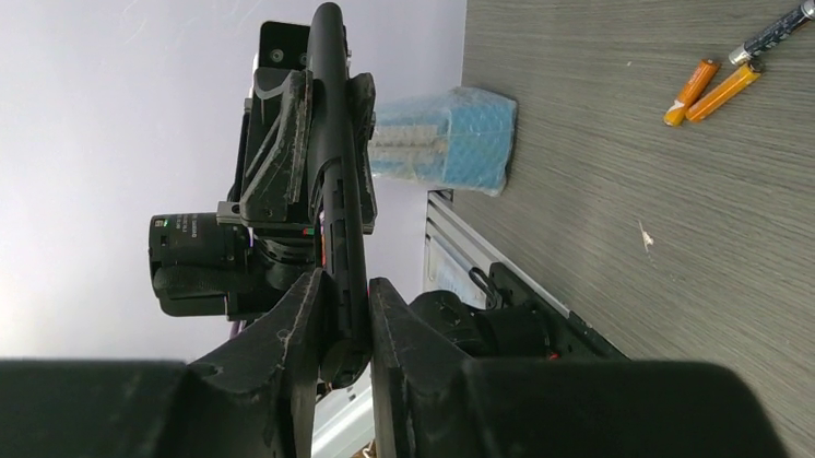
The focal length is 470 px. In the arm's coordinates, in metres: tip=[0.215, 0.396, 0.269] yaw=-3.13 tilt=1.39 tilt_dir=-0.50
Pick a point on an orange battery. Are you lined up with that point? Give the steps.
Orange battery: pixel (707, 68)
Going straight down, the gripper lands: right of the image
Offset right in the image ≈ -0.112 m
Offset up in the image ≈ 0.060 m
Image right, in the arm's axes = (cos(yaw), sin(yaw)) = (cos(-3.13), sin(-3.13)) = (-1.000, -0.012)
Image up, in the arm's axes = (-sin(yaw), cos(yaw)) = (0.012, -1.000)
Move = offset right · image right + offset up · image up = -0.112 · (-1.000, -0.012) + 0.060 · (0.012, -1.000) = (0.113, -0.059) m
Goal = tip + move = (0.215, 0.396) + (0.113, -0.059) = (0.328, 0.337) m
Distance to move = √(0.113² + (-0.059)²) = 0.127 m
Lined up (within 0.02 m)? 0.127 ≥ 0.02, so no
